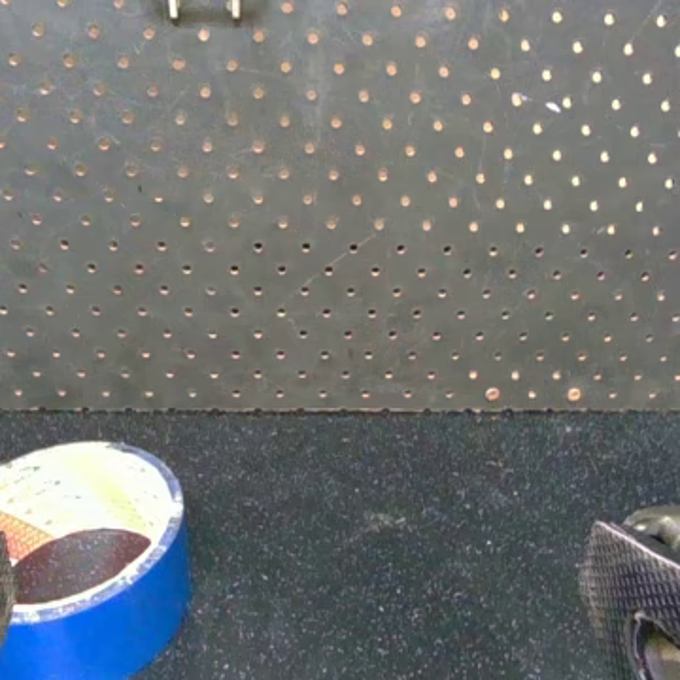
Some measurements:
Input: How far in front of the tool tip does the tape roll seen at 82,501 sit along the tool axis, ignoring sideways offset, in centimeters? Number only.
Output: 14.0
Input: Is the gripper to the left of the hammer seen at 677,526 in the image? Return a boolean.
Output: true
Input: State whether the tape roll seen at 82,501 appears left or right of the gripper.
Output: left
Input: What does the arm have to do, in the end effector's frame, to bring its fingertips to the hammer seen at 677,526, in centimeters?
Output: 17.3 to the right / 13.5 down / 14.2 forward
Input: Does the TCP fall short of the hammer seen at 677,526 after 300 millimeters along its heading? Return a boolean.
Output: false
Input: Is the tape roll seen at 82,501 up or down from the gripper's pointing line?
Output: down
